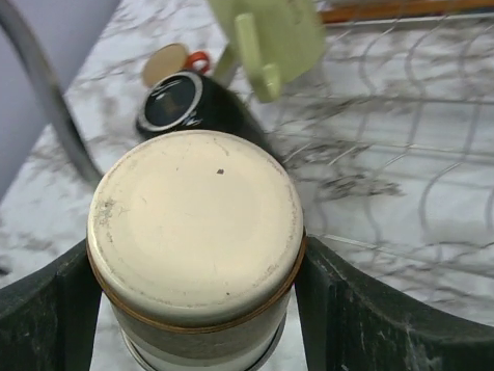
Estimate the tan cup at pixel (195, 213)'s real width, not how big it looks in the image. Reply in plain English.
The tan cup at pixel (195, 213): about 6.0 cm.
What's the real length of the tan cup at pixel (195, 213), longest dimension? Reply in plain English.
Maybe 9.0 cm.
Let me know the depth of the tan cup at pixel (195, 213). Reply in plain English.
The depth is 11.8 cm.
